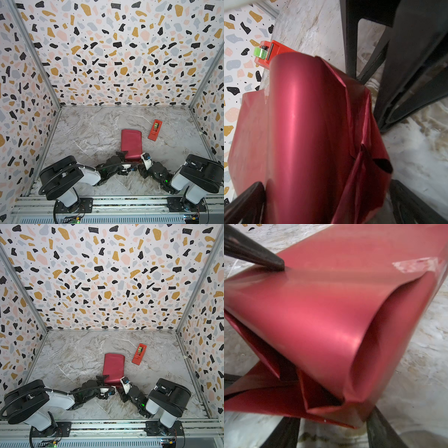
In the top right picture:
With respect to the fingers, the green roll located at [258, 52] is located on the left.
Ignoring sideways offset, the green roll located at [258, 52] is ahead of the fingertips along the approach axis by 27 centimetres.
